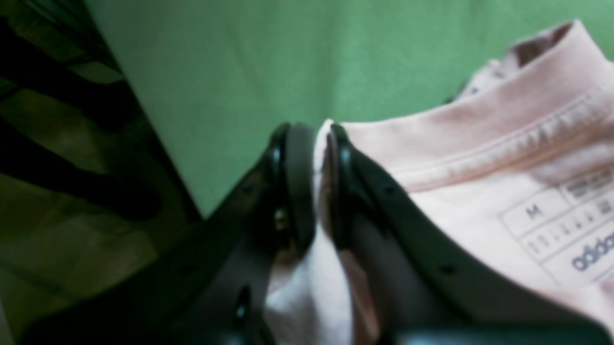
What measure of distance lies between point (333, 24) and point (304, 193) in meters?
0.14

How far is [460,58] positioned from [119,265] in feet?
4.20

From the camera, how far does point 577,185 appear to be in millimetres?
122

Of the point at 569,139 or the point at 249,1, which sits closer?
the point at 569,139

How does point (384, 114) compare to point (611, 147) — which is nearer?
point (611, 147)

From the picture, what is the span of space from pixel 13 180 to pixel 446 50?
172.8 cm

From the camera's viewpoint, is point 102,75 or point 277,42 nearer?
point 277,42

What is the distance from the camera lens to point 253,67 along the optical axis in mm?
203

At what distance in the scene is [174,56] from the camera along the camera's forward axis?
0.22m

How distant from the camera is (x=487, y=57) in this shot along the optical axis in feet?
0.55

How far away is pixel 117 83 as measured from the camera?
1.18 m

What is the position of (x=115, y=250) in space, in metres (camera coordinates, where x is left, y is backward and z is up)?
(0.706, -1.122, -0.286)

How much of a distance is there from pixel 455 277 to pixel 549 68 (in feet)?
0.37

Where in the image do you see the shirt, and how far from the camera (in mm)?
(513,188), 127 mm

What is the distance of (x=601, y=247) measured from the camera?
11.6 cm

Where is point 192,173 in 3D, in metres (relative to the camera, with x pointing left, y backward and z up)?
(0.074, -0.196, 0.000)

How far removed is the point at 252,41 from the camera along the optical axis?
20.7cm

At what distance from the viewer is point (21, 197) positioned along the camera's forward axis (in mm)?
1256
